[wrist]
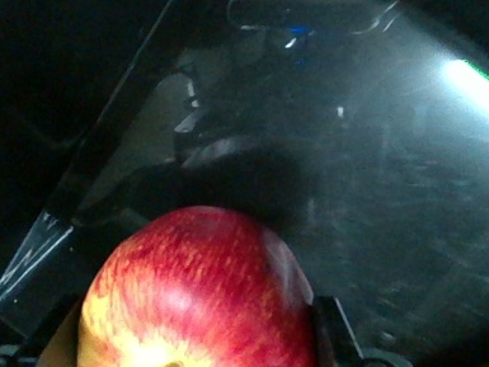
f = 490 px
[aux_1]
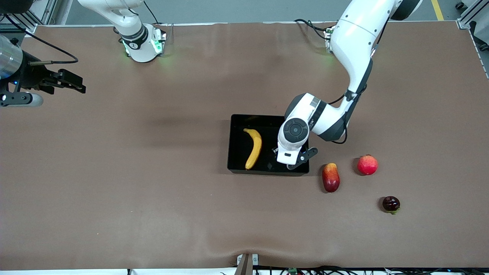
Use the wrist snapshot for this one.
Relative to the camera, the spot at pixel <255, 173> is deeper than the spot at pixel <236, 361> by 63 millimetres.
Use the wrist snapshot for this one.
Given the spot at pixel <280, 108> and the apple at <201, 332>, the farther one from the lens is the spot at pixel <280, 108>.
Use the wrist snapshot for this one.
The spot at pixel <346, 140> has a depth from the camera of 186 millimetres.
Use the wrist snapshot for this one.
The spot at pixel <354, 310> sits 211 millimetres from the camera.
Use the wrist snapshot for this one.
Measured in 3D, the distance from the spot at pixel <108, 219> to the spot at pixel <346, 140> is 105 millimetres.
